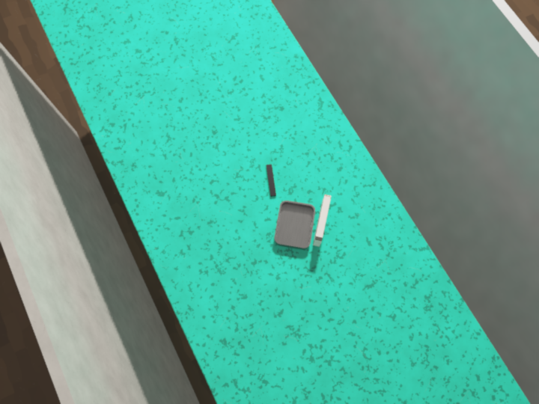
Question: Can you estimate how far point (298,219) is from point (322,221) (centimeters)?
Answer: 7.4

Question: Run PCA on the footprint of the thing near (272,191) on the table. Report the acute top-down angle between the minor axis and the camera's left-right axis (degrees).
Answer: 8

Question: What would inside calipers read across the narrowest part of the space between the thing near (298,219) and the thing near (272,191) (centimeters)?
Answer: 2.4

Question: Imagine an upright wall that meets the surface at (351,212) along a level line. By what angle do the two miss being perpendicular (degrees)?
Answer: 0

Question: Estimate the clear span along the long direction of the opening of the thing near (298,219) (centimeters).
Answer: 9.8

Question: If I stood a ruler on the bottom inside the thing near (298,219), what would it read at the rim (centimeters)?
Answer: 1.6

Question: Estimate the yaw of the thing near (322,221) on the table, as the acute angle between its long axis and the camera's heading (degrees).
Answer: 13

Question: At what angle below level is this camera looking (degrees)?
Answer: 72

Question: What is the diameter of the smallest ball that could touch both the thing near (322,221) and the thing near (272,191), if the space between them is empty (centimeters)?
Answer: 10.9

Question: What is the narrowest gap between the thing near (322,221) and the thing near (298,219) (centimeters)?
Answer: 0.7

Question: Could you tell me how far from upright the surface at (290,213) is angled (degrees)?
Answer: 90

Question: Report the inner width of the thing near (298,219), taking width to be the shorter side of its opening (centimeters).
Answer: 7.5

